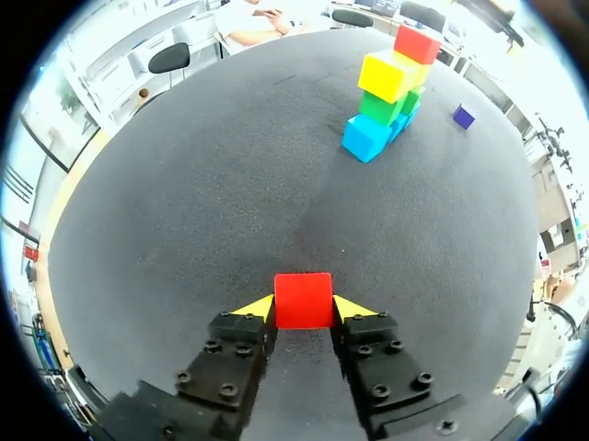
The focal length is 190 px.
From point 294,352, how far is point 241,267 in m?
0.07

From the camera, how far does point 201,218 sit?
14.2 cm

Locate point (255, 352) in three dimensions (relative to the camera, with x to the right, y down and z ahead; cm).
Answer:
(-1.8, 4.9, 6.1)

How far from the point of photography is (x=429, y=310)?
0.401 feet

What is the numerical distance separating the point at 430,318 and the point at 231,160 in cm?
22.1

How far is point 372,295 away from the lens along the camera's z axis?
0.417ft

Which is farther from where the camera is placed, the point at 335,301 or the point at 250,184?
the point at 250,184

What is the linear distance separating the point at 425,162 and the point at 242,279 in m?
0.21

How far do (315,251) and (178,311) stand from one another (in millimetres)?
118

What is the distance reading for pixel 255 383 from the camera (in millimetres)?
50

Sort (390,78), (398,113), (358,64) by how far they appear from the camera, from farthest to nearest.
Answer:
1. (358,64)
2. (398,113)
3. (390,78)

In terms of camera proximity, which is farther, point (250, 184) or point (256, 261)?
point (250, 184)

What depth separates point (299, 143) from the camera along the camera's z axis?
6.67 inches

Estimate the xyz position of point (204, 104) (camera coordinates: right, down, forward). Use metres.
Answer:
(-0.129, -0.157, 0.193)

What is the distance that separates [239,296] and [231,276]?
1.6 centimetres

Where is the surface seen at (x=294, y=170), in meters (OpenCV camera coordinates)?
(-0.007, -0.046, 0.159)

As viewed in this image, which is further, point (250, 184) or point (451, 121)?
point (451, 121)

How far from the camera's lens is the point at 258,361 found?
6.0cm

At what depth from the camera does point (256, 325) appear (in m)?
0.07

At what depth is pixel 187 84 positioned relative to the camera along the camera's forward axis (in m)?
0.22

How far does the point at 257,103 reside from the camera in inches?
7.50

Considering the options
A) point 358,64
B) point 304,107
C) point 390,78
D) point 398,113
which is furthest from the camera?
point 358,64

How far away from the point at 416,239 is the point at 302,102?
0.19 meters
